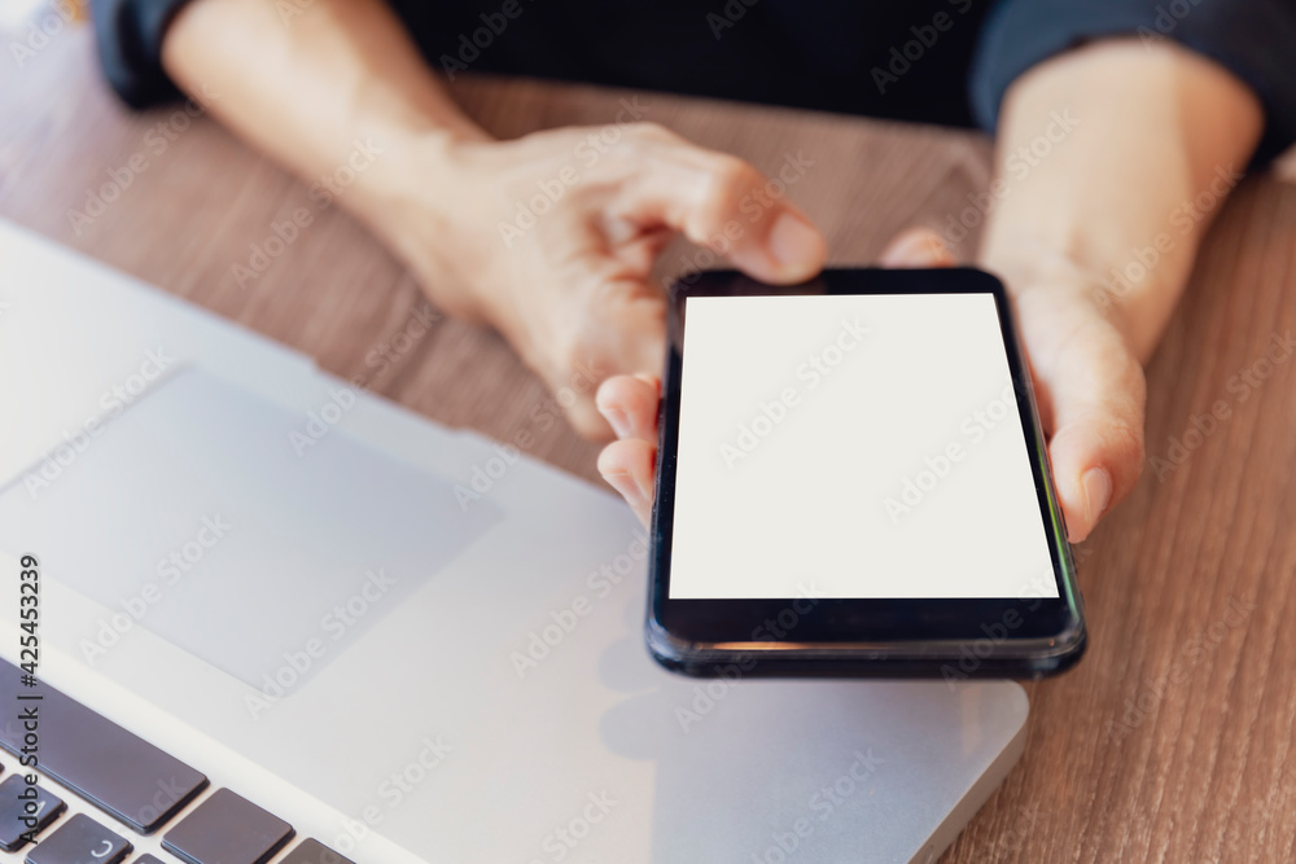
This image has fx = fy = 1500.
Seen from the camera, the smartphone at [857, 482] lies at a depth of 26.6cm.
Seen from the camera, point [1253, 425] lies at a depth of 32.4cm.
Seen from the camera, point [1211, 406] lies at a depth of 32.8cm.
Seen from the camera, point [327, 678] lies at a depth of 27.2cm.
